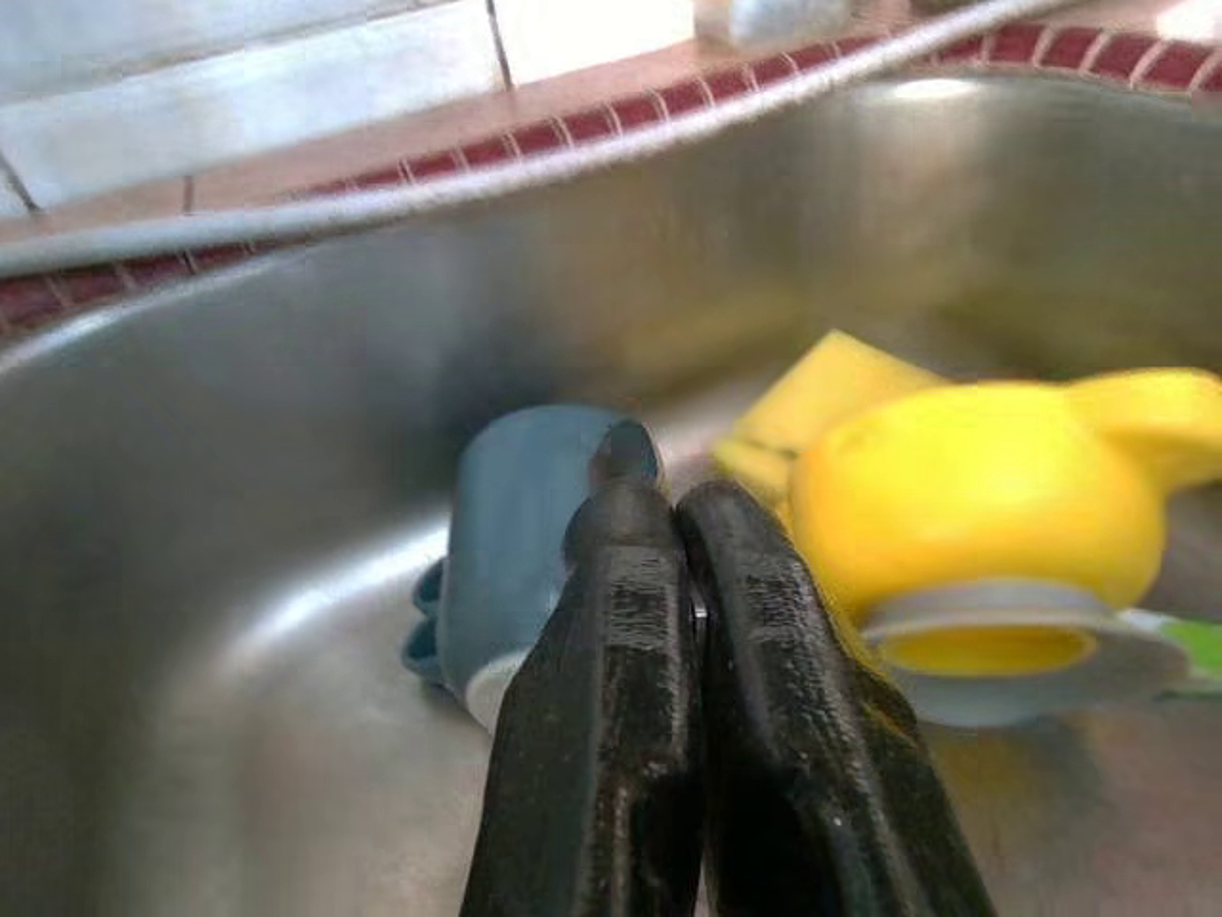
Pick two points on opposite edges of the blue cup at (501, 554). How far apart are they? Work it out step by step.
Real span ≈ 11.0 cm
Endpoints: (422, 677), (596, 410)
Apparent span = √((596 - 422)² + (677 - 410)²) = 319 px
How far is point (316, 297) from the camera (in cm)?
25.2
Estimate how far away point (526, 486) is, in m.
0.251
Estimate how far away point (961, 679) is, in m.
0.227
